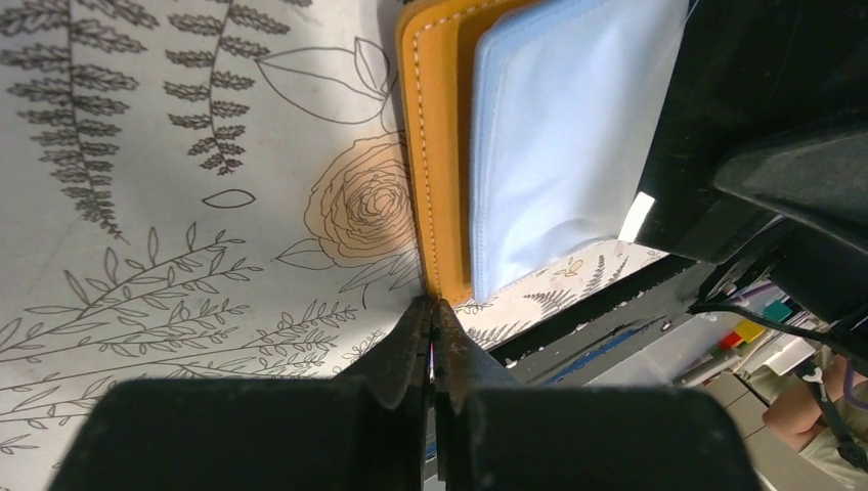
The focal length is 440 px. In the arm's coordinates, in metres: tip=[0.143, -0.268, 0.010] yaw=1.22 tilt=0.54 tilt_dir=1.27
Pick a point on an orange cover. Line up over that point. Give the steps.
Orange cover: pixel (441, 25)
Where the gripper would land: (426, 301)
Offset right in the picture ≈ 0.003 m
Offset up in the picture ≈ 0.092 m
Picture right, in the arm's axes = (cos(yaw), sin(yaw)) = (cos(1.22), sin(1.22)) = (0.344, 0.939)
Picture up, in the arm's axes = (-sin(yaw), cos(yaw)) = (-0.939, 0.344)
Move = offset right × picture right + offset up × picture up = 0.003 × (0.344, 0.939) + 0.092 × (-0.939, 0.344) = (-0.085, 0.034) m
Target = tip + move = (0.143, -0.268) + (-0.085, 0.034) = (0.058, -0.234) m
Distance to move = √((-0.085)² + 0.034²) = 0.092 m
Lined up before the move (within 0.02 m)? 0.092 ≥ 0.02, so no
